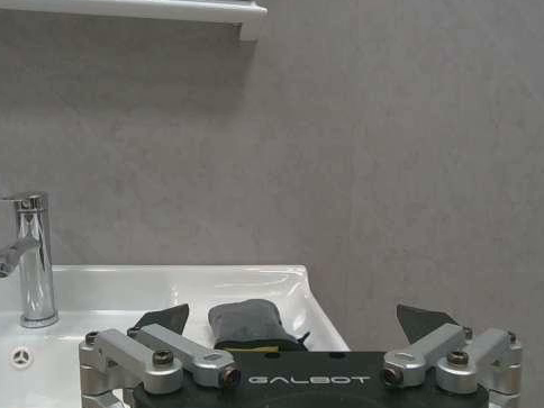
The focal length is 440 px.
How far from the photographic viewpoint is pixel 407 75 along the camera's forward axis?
0.735m

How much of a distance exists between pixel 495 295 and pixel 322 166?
0.402 metres

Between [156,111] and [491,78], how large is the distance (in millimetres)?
566

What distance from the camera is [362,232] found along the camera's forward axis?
0.752 meters

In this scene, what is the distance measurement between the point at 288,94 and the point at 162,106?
0.657ft

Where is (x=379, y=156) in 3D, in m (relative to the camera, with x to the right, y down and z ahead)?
(0.181, -0.080, 0.743)

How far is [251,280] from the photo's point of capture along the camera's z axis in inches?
27.71

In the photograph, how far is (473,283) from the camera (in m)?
0.788

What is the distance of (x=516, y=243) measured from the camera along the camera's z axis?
79.0cm

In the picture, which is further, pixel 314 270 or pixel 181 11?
pixel 314 270

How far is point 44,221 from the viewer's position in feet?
1.981

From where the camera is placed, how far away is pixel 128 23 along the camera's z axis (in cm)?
67.0

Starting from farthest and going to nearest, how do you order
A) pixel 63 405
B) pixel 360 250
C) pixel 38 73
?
pixel 360 250 → pixel 38 73 → pixel 63 405

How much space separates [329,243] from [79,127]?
442 mm

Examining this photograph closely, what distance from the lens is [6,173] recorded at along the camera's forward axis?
66.8 cm

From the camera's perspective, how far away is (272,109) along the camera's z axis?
0.712 m

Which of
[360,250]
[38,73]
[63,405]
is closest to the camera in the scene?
[63,405]

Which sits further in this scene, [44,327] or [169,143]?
[169,143]

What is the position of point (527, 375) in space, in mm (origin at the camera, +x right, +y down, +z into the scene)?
(492, 331, 830)

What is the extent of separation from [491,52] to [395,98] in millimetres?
189

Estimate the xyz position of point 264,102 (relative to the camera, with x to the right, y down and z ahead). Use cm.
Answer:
(-1.2, -16.3, 70.9)

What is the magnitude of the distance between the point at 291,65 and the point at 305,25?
67 mm

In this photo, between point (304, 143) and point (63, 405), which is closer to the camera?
point (63, 405)
